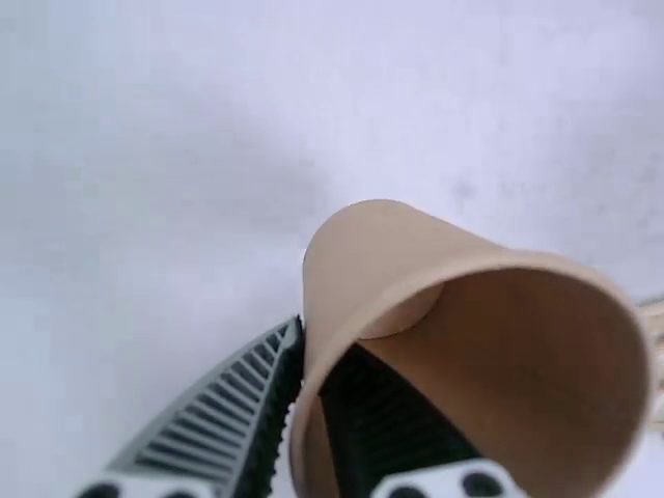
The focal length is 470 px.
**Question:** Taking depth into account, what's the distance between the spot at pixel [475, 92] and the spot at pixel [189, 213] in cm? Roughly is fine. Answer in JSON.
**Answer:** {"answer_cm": 15}

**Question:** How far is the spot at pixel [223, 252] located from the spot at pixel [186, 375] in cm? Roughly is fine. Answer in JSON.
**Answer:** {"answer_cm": 8}

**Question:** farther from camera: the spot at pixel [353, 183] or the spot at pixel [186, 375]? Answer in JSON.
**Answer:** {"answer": "spot at pixel [186, 375]"}

